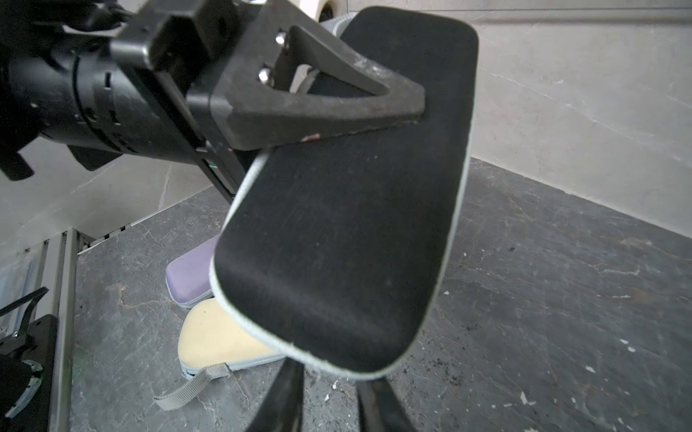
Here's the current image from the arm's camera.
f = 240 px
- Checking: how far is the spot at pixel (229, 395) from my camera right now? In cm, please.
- 26 cm
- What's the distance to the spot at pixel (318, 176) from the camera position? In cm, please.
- 9 cm
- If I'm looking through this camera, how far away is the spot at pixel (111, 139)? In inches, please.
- 4 in
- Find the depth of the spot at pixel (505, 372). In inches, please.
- 10 in
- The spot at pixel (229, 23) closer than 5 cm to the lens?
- no
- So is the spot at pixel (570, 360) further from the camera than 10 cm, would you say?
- yes
